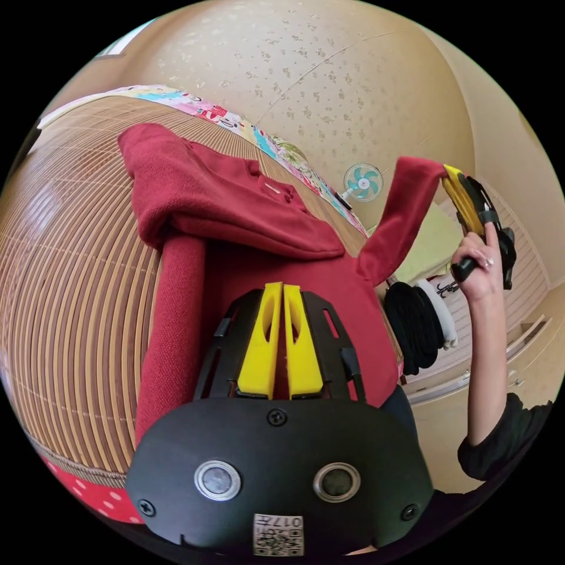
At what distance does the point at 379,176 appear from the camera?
59.26 inches

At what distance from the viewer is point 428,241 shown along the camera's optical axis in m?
2.065

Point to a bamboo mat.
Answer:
[70,283]

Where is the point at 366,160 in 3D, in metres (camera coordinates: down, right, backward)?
(-1.667, 1.069, -1.621)

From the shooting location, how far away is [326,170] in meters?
1.746

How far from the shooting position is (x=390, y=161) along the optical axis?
63.21 inches

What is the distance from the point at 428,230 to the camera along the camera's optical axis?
2.071m

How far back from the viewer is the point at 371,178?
154.5 cm

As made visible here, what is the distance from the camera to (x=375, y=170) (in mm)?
1468

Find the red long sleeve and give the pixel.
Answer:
(235,200)

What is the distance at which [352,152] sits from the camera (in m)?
1.540
